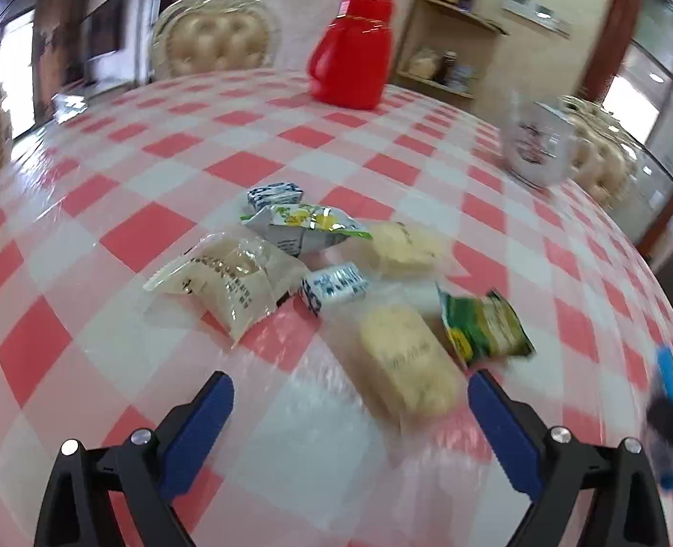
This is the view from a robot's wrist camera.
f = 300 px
Query: Which of the spot at (x=297, y=529) and the spot at (x=284, y=342) is at the greater distance from the camera?
Result: spot at (x=284, y=342)
Query: camera to the spot at (x=438, y=270) distance pls
(Unit: m) Number only.
Result: 0.203
Query: Let me know the depth of the spot at (x=260, y=439). (Unit: m) Number only.
Result: 0.107
Query: So which is further, the spot at (x=167, y=369) or the spot at (x=406, y=78)?
Result: spot at (x=406, y=78)
